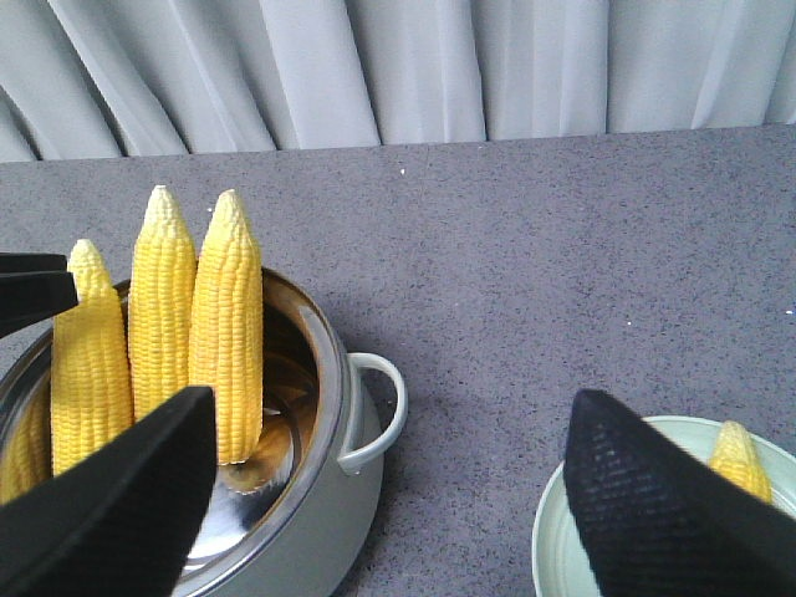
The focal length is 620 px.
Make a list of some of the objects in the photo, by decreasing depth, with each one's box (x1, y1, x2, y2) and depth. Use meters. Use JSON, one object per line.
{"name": "yellow corn cob", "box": [128, 185, 197, 419], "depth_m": 0.403}
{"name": "yellow corn cob", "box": [51, 240, 132, 475], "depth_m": 0.401}
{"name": "yellow corn cob", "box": [0, 384, 50, 505], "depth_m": 0.400}
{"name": "light green plate", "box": [532, 415, 796, 597], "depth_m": 0.396}
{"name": "yellow corn cob", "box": [189, 190, 262, 464], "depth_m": 0.396}
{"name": "yellow corn cob", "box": [709, 422, 772, 504], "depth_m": 0.374}
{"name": "silver metal pot", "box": [0, 270, 408, 597], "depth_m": 0.321}

